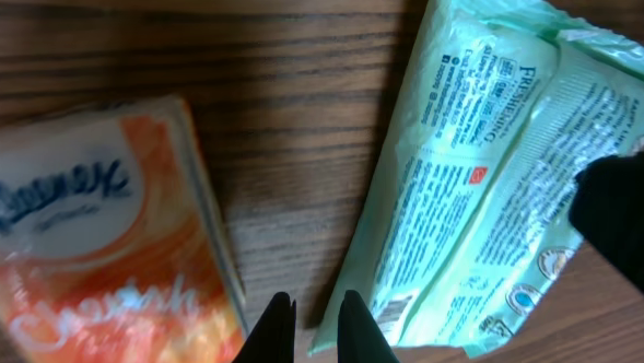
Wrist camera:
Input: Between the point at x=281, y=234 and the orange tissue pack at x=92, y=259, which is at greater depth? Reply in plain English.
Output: The point at x=281, y=234, I'd say.
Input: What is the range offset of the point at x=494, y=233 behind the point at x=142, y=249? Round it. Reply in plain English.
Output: By about 3 cm.
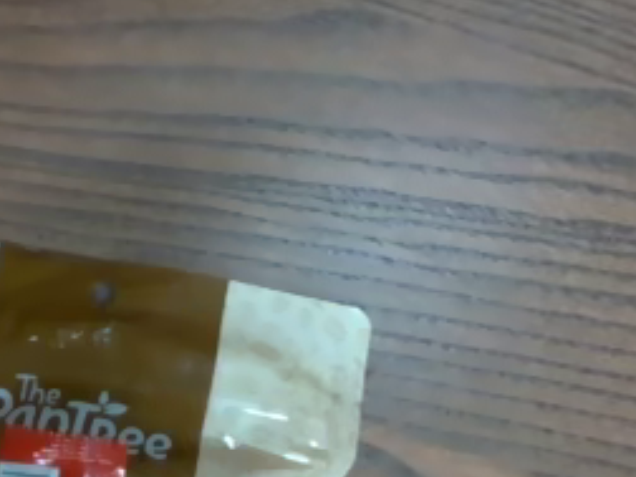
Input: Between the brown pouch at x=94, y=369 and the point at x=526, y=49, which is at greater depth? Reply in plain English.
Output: The point at x=526, y=49, I'd say.
